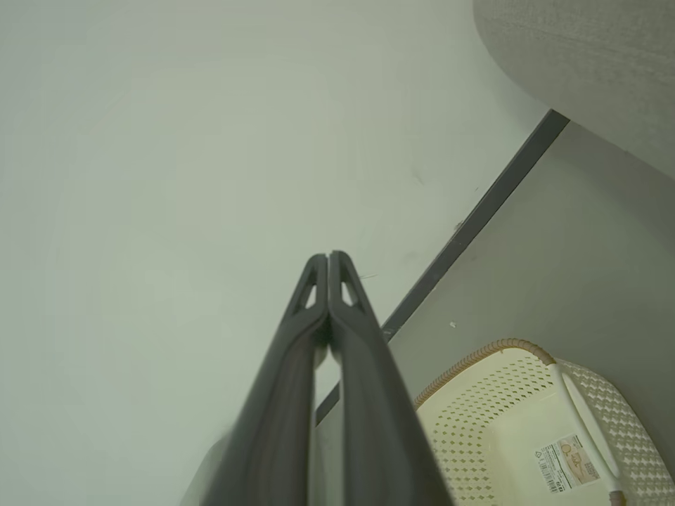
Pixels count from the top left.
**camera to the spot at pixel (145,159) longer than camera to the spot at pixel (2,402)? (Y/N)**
N

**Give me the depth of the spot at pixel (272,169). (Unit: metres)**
Approximately 0.523 meters.

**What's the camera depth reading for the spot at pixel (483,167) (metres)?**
The depth is 0.587 meters.

